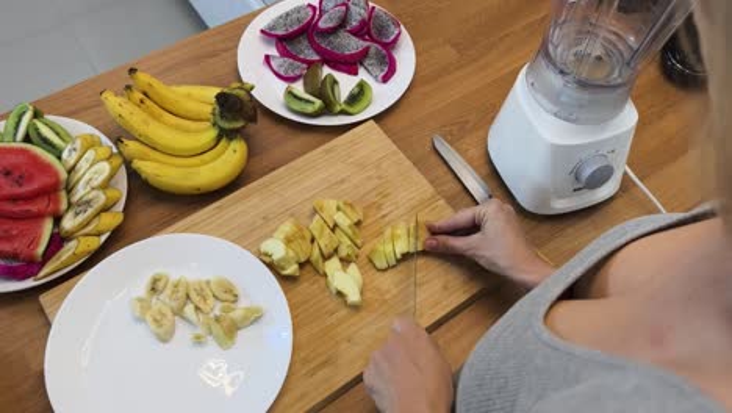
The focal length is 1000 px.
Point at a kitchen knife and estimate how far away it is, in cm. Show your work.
Position in the image: (468, 175)
Opposite edges: (432, 136), (551, 265)
Size in the image = sqrt((551 - 432)**2 + (265 - 136)**2) = 176 px
Actual size ~ 20.8 cm
Distance = focal length * actual size / size in the image = 1000 * 20.8 / 176 = 118.2 cm
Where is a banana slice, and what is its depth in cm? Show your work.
Position in the image: (96, 177)
Opposite edges: (69, 199), (121, 157)
Size in the image = sqrt((121 - 69)**2 + (199 - 157)**2) = 67 px
Actual size ~ 7.5 cm
Distance = focal length * actual size / size in the image = 1000 * 7.5 / 67 = 111.9 cm
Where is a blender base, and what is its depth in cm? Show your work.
Position in the image: (557, 154)
Opposite edges: (488, 138), (623, 169)
Size in the image = sqrt((623 - 488)**2 + (169 - 138)**2) = 139 px
Actual size ~ 15.5 cm
Distance = focal length * actual size / size in the image = 1000 * 15.5 / 139 = 111.5 cm
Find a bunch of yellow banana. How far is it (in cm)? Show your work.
Position in the image: (183, 132)
Opposite edges: (102, 100), (247, 150)
Size in the image = sqrt((247 - 102)**2 + (150 - 100)**2) = 153 px
Actual size ~ 17.9 cm
Distance = focal length * actual size / size in the image = 1000 * 17.9 / 153 = 117.0 cm
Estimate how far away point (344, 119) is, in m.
1.233
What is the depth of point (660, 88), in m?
1.305
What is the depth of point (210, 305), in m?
1.067
